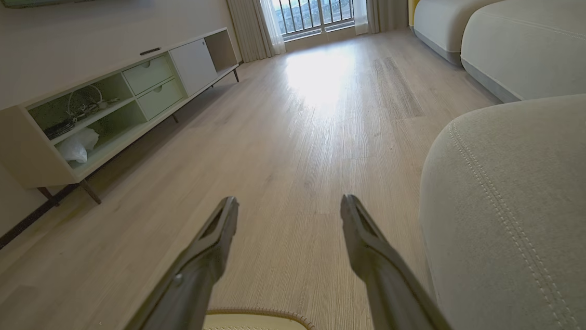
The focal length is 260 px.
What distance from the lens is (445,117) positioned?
1.09m

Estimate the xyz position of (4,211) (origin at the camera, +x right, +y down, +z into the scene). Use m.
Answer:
(-1.286, 0.206, 1.069)

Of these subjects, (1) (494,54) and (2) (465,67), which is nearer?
(1) (494,54)

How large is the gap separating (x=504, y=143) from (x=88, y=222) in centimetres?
139.9

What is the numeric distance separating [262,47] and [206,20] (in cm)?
85.4

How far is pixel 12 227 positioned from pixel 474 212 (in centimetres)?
170.0

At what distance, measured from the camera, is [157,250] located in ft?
2.72

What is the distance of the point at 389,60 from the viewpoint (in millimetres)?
1996

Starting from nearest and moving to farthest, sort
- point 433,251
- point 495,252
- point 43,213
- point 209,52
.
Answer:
1. point 495,252
2. point 433,251
3. point 43,213
4. point 209,52

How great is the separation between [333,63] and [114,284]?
2196 mm

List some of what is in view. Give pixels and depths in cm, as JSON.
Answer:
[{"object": "seat", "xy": [516, 208], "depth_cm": 24.9}]

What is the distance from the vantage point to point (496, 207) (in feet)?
0.87

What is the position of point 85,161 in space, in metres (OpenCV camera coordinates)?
(-0.944, -0.017, 1.137)

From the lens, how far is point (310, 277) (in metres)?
0.62

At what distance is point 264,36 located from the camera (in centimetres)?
329.0

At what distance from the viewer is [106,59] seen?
155.5cm

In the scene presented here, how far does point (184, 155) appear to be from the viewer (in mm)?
1402

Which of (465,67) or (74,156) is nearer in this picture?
(74,156)
